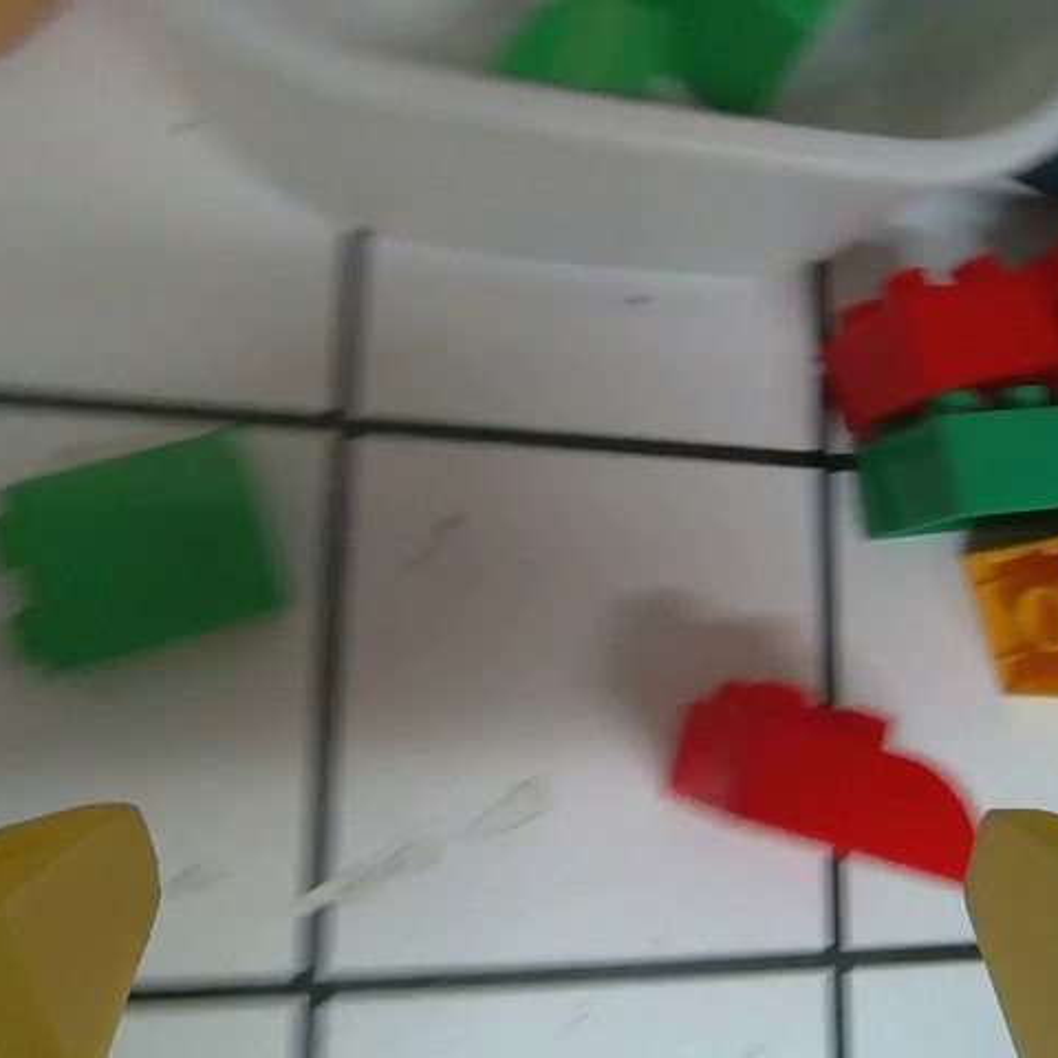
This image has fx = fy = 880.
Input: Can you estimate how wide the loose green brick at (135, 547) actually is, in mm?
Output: It's about 39 mm across.
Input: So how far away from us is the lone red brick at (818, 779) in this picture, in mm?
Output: It's roughly 141 mm from the lens.
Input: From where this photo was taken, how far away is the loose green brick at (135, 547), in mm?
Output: Maybe 139 mm.
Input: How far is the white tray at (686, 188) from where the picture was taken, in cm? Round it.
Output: The depth is 13 cm.
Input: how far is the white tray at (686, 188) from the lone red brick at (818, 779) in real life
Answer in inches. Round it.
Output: Approximately 4 in.
